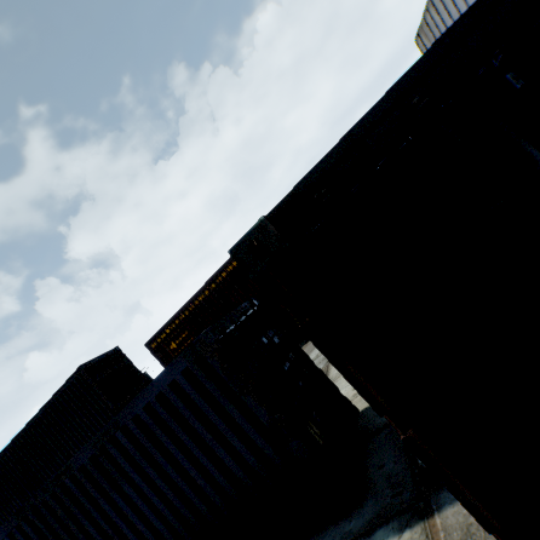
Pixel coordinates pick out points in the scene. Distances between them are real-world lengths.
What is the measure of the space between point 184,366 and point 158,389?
0.59m

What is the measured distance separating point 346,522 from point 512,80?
5023mm

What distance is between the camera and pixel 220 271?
21512 millimetres

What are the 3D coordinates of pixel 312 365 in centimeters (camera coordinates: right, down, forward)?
(78, 189, 745)

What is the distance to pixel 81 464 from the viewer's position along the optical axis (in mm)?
5834

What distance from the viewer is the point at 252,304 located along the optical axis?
23.6 ft

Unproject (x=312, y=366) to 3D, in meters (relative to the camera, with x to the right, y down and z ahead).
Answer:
(0.78, 1.92, 7.45)

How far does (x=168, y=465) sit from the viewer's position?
5509mm

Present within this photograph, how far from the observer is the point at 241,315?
261 inches

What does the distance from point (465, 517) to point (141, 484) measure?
14.7 feet

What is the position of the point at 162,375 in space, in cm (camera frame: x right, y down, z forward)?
(-157, 156, 535)

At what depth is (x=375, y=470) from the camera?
531 cm

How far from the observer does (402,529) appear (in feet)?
13.2

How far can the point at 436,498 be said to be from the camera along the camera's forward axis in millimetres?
4072

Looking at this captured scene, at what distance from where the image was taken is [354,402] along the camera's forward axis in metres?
8.01
